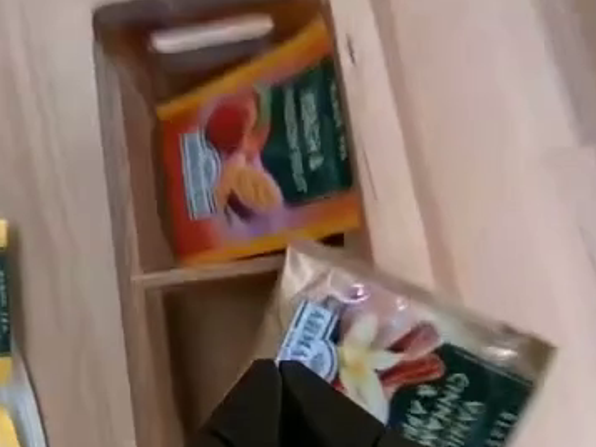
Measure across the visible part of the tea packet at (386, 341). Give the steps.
Physical size ≈ 7.2 cm
Opposite edges: (279, 283), (520, 414)
Size in the image = √((520 - 279)² + (414 - 283)²) = 274 px
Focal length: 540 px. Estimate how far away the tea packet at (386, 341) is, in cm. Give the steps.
Depth = focal length × physical size / size in the image = 540 × 7.2 / 274 = 14.2 cm
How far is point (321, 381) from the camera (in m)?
0.09
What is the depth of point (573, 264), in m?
0.20
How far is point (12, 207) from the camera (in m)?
0.22
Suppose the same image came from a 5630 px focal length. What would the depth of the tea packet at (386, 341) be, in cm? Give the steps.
Depth = focal length × physical size / size in the image = 5630 × 7.2 / 274 = 147.9 cm
